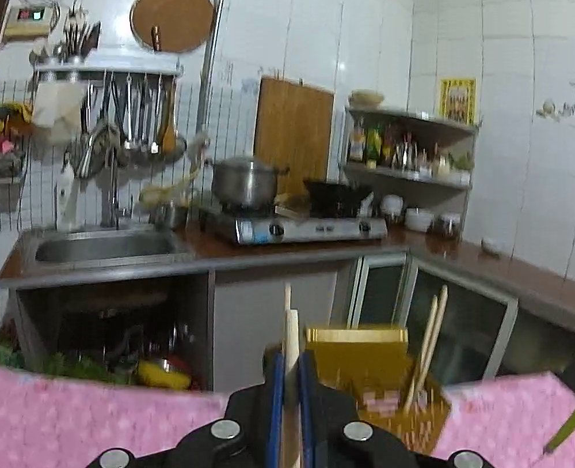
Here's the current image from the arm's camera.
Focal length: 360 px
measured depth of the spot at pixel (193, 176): 146.4 centimeters
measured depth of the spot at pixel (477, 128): 173.9 centimeters
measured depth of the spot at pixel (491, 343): 117.1 centimeters
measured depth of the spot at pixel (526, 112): 148.6 centimeters
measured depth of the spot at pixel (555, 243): 139.9 centimeters
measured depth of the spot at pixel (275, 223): 118.4 centimeters
